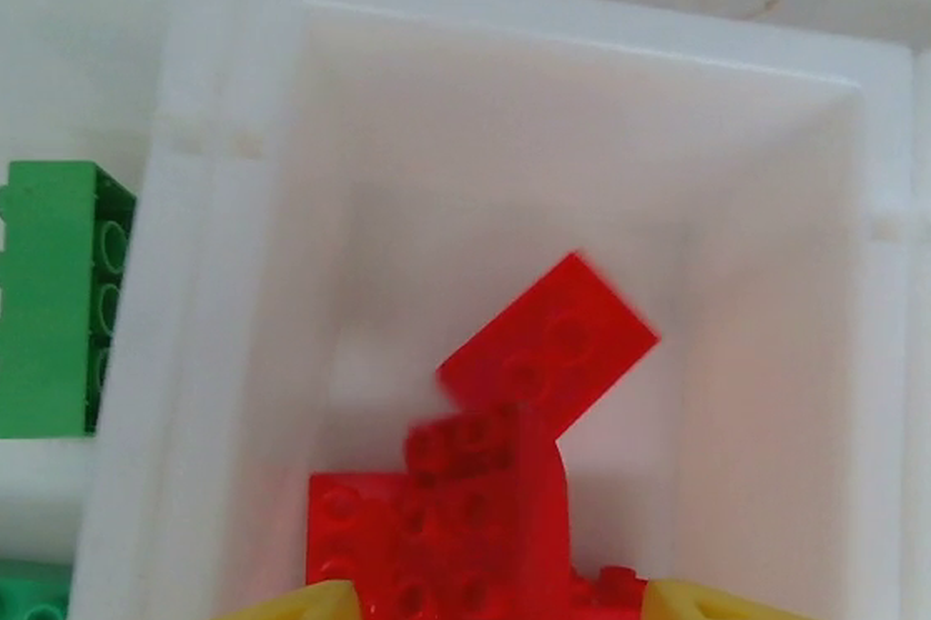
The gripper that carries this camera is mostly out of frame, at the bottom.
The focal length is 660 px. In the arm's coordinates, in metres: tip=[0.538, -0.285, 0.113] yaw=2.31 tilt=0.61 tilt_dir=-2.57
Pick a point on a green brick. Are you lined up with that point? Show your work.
Green brick: pixel (65, 213)
Going straight down, the gripper lands at: (494, 603)
Error right in the image ≈ -0.094 m
Error up in the image ≈ 0.080 m
Image right, in the arm's axes = (cos(yaw), sin(yaw)) = (cos(2.31), sin(2.31)) = (-0.674, 0.739)
Image up, in the arm's axes = (-sin(yaw), cos(yaw)) = (-0.739, -0.674)
Move = error right * image right + error up * image up = -0.094 * (-0.674, 0.739) + 0.080 * (-0.739, -0.674) = (0.004, -0.123) m
Goal = tip + move = (0.538, -0.285) + (0.004, -0.123) = (0.542, -0.408) m
Length of the move = sqrt(0.004^2 + (-0.123)^2) = 0.123 m
Lined up (within 0.02 m)? 0.123 >= 0.02, so no
